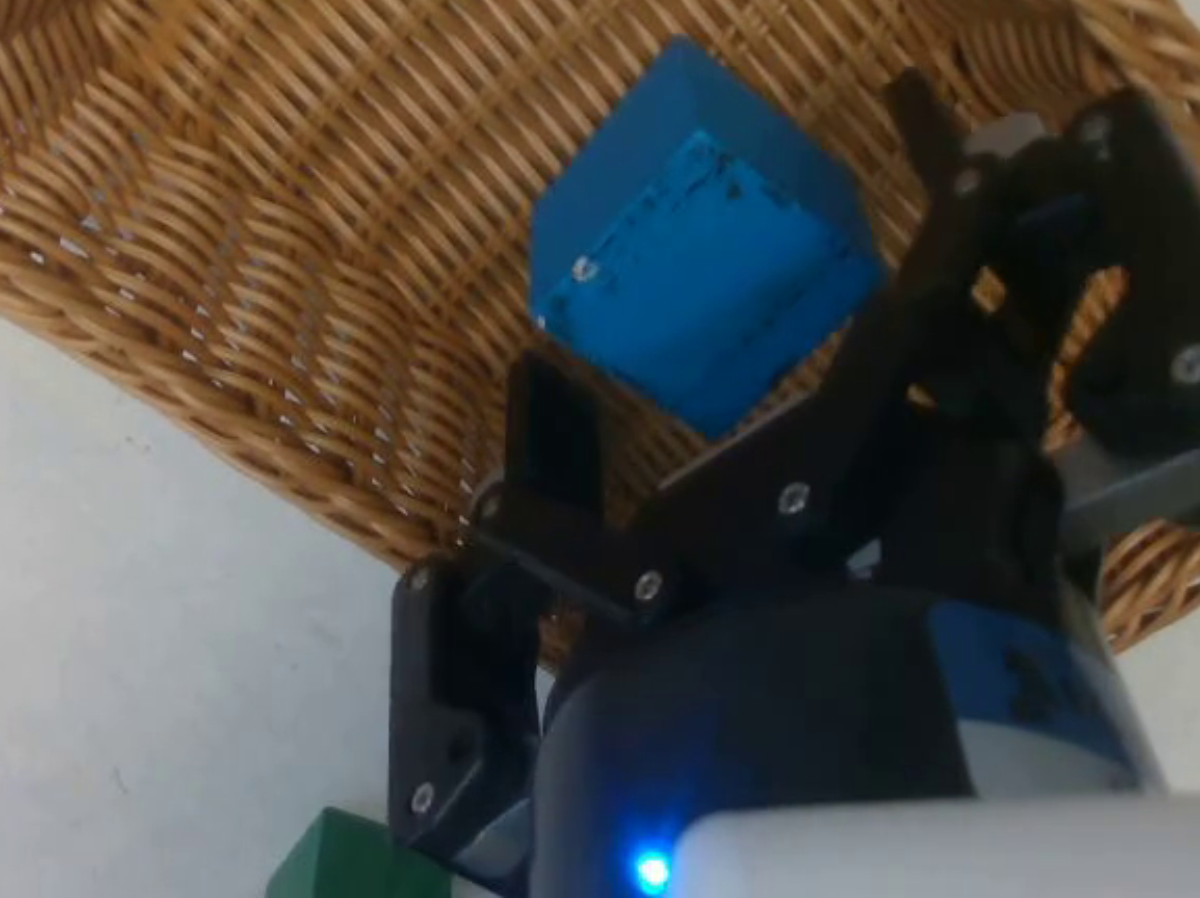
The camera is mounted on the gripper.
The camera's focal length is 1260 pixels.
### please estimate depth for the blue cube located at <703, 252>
around 23.7 centimetres

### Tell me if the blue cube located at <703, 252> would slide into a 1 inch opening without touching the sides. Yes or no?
no

